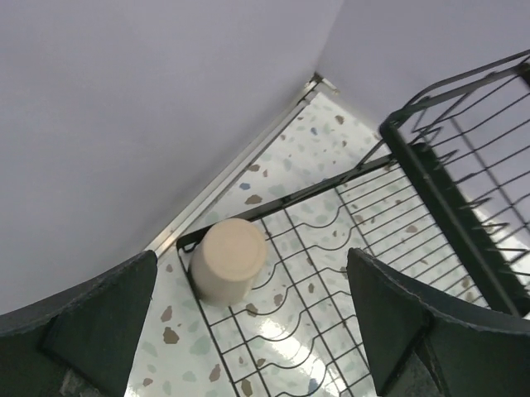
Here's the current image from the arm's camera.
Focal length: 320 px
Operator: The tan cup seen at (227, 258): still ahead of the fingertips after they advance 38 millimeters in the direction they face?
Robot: Yes
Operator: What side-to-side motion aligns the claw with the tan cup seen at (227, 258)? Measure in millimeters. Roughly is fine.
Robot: 30 millimeters to the left
